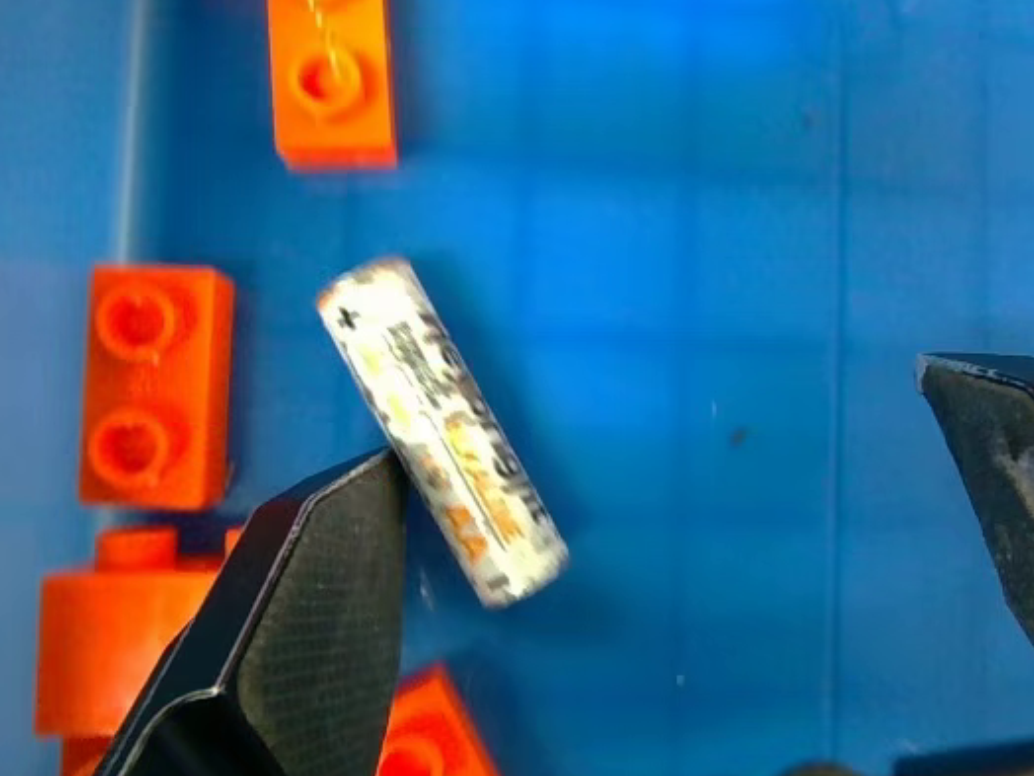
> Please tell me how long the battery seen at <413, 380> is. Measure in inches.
Approx. 1.9 in.
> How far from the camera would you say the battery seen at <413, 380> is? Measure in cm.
Approx. 10.4 cm.
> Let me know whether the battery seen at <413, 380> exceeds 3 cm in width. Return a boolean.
False
